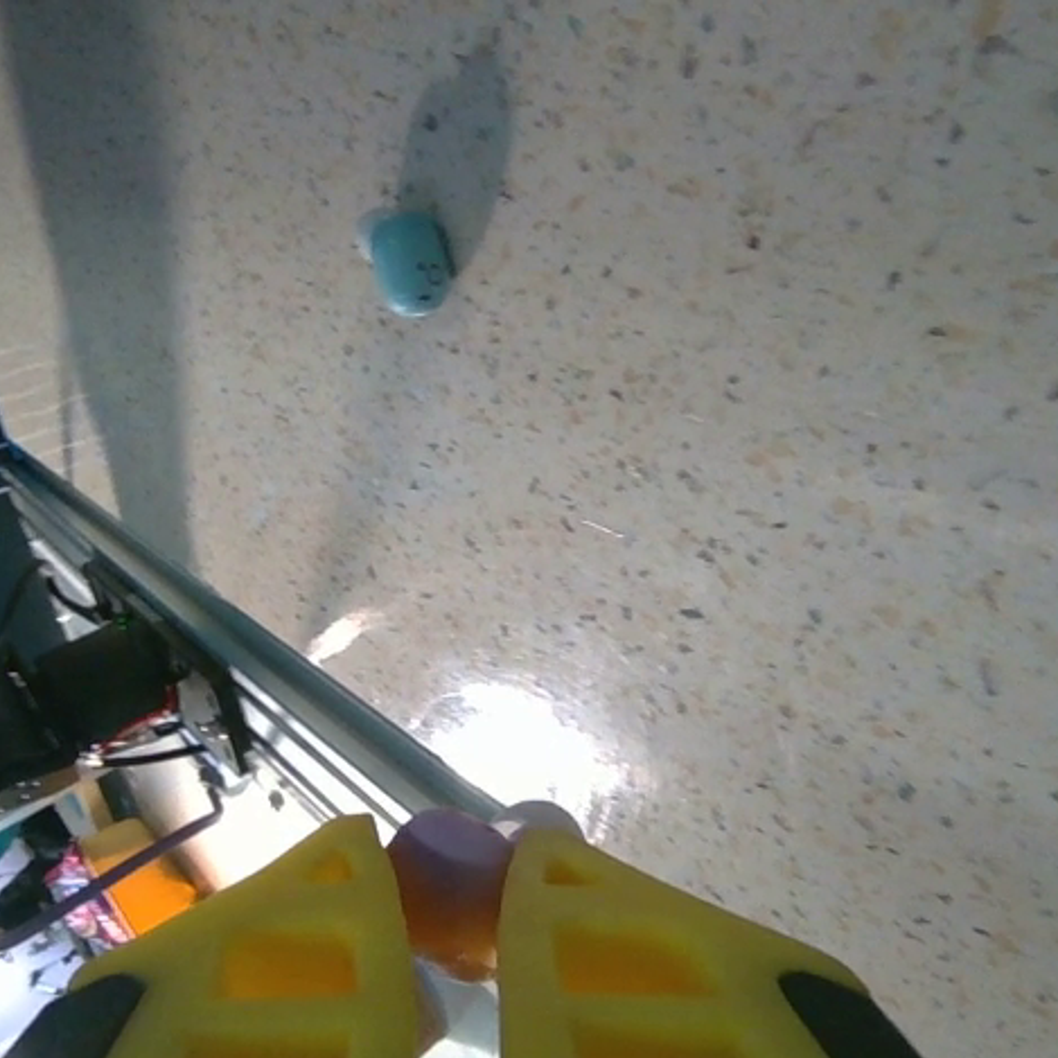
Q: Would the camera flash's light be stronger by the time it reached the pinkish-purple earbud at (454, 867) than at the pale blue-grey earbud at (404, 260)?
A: yes
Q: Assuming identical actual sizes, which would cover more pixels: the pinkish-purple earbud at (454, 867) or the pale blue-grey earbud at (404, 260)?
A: the pinkish-purple earbud
